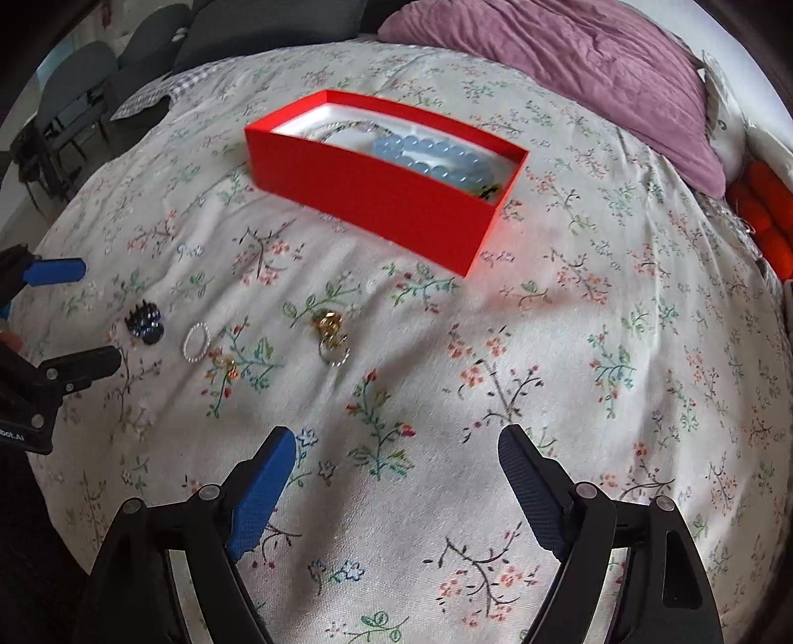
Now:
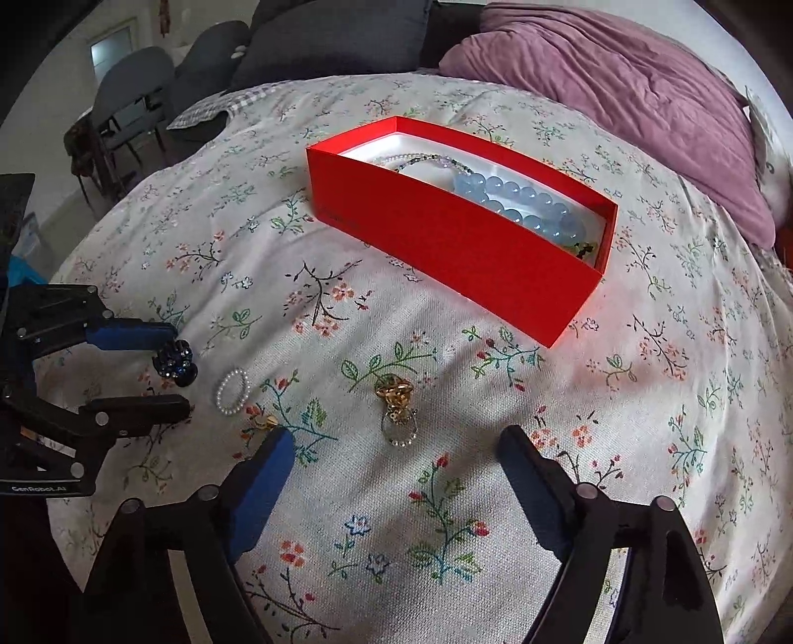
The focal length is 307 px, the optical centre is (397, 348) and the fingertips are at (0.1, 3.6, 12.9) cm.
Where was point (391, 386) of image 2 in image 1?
[324, 318]
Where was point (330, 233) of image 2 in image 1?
[270, 199]
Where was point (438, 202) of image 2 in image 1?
[357, 164]
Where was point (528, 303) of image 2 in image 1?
[438, 241]
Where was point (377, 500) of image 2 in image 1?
[321, 414]
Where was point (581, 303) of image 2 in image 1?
[485, 237]
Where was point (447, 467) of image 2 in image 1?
[376, 381]
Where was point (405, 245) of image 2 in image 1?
[333, 203]
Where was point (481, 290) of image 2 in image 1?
[400, 234]
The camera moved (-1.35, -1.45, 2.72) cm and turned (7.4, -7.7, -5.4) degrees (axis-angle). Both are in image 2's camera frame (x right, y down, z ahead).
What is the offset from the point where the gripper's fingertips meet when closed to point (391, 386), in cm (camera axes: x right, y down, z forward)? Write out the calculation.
In image 1: (324, 318)
Lens distortion: small
With the camera's turn undone = (324, 318) rotated by (-7.4, 7.7, 5.4) degrees = (368, 353)
Disparity in y = 353 - 386 = -33 px
Pixels from centre = 353 - 348 = 5 px
Depth = (focal length * move down - pixels from centre * move ahead) / disparity = (307 * (-1.45) - 5 * 2.72) / (-33) = (-445.15 - 13.6) / (-33) = -458.75 / (-33) = 13.9 cm
Right of the camera = (x - centre x) * depth / focal length = (391 - 397) * 13.9 / 307 = -0.3 cm
Down from the camera = (y - centre y) * depth / focal length = (386 - 348) * 13.9 / 307 = 1.7 cm
From the fingertips = (right, down, depth) - fingertips = (-0.3, 1.7, 13.9) - (0.1, 3.6, 12.9) = (-0.4, -1.9, 1.0) cm
Between the fingers? maybe
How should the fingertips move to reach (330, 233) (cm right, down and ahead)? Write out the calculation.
In image 1: (270, 199)
Lens distortion: too large to triangulate
Estimated depth ~ 18.9 cm
Right of the camera ~ -4.4 cm
Down from the camera ~ -7.6 cm
From the fingertips = (right, down, depth) - fingertips = (-4.4, -7.6, 18.9) - (0.1, 3.6, 12.9) = (-4.5, -11.2, 6.0) cm
Between the fingers? no
